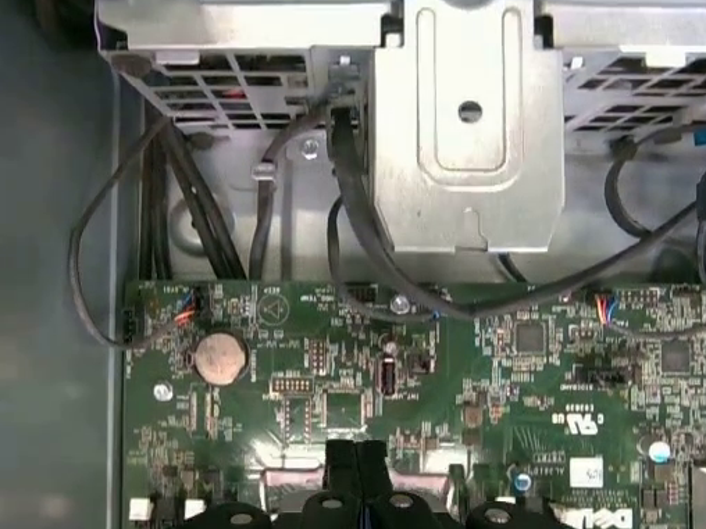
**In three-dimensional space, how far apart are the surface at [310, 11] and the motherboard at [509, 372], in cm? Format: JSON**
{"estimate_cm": 15.4}

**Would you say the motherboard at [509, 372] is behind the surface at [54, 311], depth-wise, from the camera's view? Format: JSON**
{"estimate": true}

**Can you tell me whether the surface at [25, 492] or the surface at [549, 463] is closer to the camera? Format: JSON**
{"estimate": "surface at [25, 492]"}

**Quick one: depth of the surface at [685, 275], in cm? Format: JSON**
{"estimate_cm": 23.7}

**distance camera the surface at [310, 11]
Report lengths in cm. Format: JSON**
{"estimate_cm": 14.1}

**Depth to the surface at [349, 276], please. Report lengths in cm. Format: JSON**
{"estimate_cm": 23.0}

